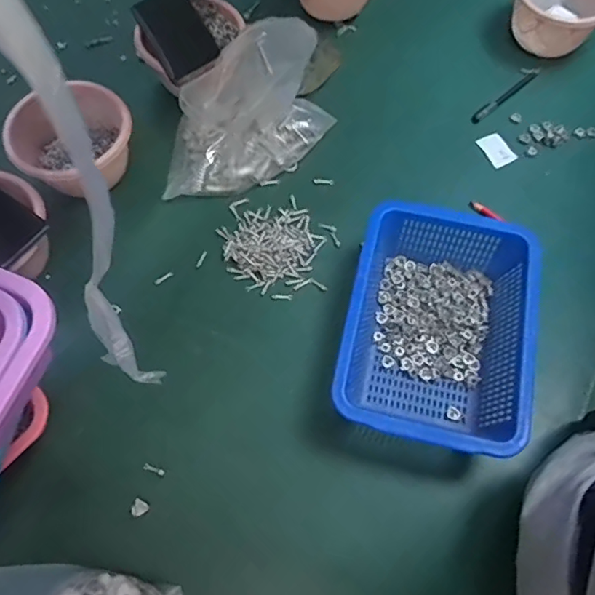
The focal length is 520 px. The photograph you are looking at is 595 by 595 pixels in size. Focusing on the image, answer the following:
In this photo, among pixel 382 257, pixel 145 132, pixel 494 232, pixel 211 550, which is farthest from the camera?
pixel 145 132

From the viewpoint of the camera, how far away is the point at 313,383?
0.60 meters

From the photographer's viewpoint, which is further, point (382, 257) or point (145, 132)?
point (145, 132)

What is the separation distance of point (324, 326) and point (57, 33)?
637 millimetres

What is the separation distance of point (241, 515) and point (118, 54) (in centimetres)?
69.7

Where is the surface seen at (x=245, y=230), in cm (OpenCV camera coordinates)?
(-6.8, -8.7, 67.5)

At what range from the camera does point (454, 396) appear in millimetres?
585

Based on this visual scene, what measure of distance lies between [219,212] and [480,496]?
1.522 feet

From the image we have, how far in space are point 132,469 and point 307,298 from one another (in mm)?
279

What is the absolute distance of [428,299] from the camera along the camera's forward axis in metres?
0.62

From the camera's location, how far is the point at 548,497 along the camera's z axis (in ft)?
1.41

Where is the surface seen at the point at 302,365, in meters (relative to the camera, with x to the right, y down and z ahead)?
(0.006, 0.080, 0.610)

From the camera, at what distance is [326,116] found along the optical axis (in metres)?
0.72

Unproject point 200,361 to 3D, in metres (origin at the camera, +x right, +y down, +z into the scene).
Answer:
(-0.115, 0.075, 0.611)

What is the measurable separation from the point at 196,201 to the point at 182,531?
405mm

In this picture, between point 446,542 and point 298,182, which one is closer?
point 446,542

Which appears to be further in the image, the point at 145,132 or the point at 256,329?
the point at 145,132

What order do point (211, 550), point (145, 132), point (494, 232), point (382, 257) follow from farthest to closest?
point (145, 132) > point (382, 257) > point (494, 232) > point (211, 550)

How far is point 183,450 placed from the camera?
0.57m

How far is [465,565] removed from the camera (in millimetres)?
527

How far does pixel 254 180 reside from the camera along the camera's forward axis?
27.69 inches

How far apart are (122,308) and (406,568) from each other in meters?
0.43

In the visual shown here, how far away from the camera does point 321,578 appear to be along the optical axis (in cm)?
52.6
